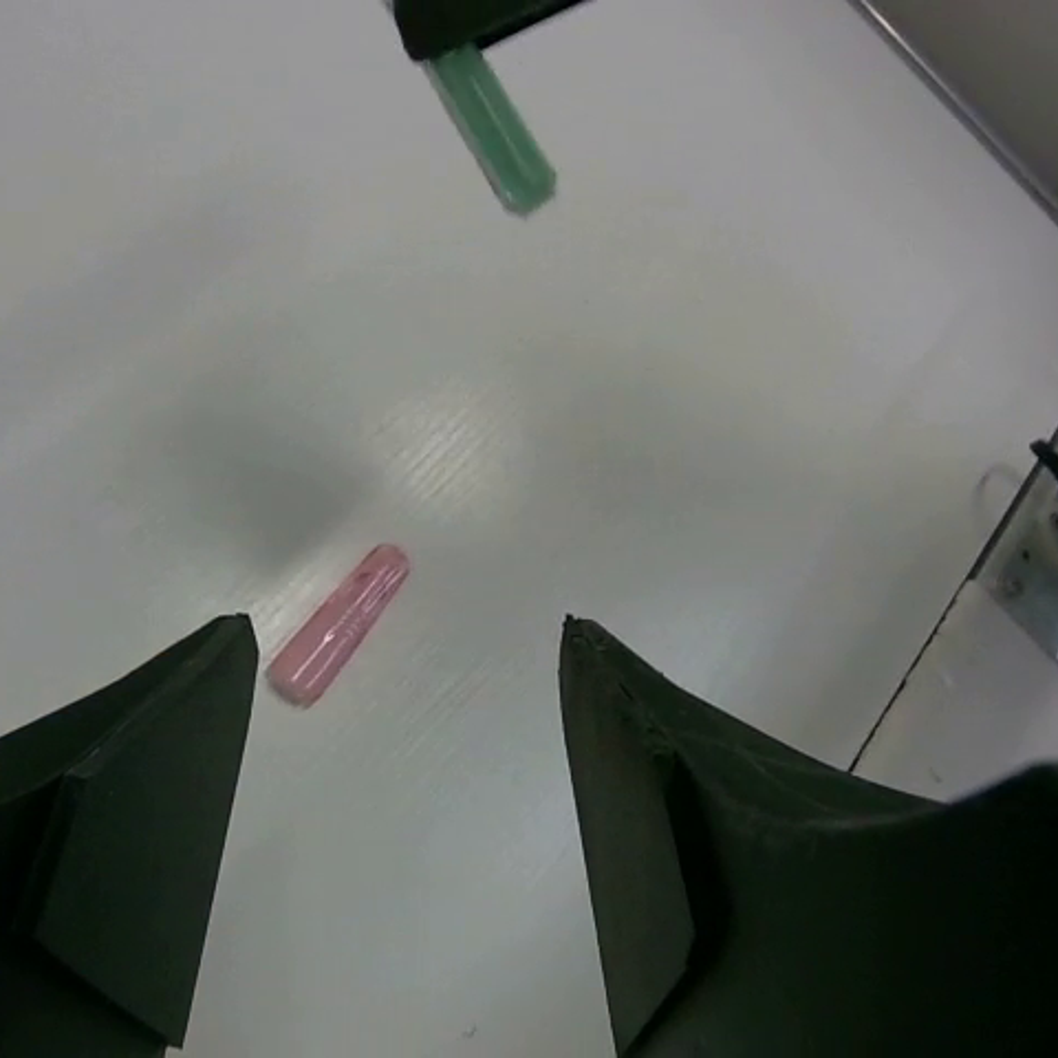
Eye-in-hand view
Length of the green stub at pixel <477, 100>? 0.039 metres.
